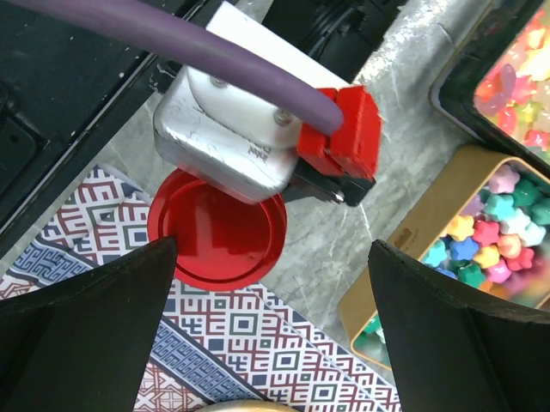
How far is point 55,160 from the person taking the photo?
0.255 metres

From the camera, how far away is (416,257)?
0.250 meters

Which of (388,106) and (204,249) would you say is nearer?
(204,249)

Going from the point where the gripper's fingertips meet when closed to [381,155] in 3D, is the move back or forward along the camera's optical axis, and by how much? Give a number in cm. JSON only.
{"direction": "forward", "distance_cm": 12.1}

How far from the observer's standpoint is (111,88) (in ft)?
0.788

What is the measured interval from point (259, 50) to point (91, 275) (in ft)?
0.269

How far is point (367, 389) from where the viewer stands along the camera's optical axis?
356 mm

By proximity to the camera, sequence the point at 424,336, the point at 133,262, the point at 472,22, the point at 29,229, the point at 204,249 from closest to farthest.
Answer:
the point at 424,336 < the point at 133,262 < the point at 204,249 < the point at 472,22 < the point at 29,229

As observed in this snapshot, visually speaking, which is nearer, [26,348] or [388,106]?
[26,348]

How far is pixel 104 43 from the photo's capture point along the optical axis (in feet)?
0.748

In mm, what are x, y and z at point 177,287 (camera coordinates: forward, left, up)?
(298, 92, -74)

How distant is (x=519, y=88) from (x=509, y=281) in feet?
0.548

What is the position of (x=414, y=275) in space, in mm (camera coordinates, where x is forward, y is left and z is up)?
(99, -39, -21)

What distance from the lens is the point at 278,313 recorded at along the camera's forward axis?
0.315 meters

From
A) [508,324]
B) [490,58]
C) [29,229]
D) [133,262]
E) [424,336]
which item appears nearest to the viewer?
[508,324]

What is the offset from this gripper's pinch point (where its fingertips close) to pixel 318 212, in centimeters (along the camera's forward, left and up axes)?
(13.4, -3.6, 1.2)

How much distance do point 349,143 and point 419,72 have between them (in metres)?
0.212

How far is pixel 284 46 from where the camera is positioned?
0.096 meters

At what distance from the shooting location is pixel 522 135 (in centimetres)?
26.1

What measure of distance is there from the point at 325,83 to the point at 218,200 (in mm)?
74

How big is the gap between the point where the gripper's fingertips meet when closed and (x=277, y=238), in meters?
0.009

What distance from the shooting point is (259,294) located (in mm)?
306

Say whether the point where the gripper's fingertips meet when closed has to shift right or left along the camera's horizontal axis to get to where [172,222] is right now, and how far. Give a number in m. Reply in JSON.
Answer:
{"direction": "left", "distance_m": 0.043}

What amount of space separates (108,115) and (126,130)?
0.016 m

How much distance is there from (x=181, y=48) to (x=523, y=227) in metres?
0.318

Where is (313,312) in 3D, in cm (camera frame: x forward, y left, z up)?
(31.7, -3.0, -10.1)
